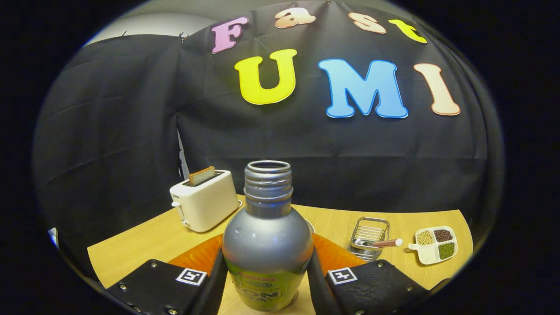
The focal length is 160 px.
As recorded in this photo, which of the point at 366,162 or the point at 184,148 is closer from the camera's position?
the point at 366,162

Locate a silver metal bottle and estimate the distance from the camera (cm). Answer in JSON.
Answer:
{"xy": [266, 242], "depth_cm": 8.1}

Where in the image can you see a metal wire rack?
(368, 234)

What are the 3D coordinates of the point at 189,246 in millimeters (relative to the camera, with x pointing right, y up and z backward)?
(-253, -285, -339)

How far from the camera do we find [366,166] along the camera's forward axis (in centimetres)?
55.4

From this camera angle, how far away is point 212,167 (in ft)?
1.800

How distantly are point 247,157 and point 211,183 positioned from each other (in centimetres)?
32.1

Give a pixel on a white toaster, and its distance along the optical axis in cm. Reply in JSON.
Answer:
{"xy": [203, 200], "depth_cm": 43.0}

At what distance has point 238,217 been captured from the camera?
0.319 feet

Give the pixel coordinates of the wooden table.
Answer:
(136, 252)

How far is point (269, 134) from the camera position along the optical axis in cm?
69.3

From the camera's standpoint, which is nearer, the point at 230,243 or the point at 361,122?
the point at 230,243

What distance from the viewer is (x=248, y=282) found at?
0.265 feet

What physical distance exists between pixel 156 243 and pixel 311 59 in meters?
0.973

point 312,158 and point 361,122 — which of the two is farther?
point 312,158

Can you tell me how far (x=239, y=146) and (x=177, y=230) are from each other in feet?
1.692

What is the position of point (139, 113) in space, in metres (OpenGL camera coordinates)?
(-0.868, 0.344, -0.700)

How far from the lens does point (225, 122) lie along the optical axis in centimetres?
78.2

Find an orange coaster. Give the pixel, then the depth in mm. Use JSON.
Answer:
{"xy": [197, 258], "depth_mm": 81}

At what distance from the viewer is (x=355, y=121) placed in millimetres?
545

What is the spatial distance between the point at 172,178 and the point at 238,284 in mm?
1135

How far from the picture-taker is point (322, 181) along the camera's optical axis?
2.095 ft
